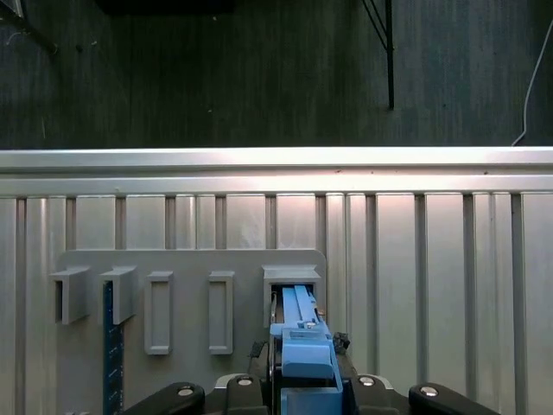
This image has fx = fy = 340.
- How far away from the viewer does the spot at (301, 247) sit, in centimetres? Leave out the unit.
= 27.1
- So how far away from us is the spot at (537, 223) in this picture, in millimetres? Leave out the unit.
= 276
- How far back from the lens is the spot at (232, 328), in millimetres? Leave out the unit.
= 255
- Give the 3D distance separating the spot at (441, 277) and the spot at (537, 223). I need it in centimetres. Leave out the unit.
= 9.1
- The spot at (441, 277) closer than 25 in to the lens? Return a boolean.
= True
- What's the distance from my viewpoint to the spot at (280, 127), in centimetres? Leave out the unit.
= 111.2
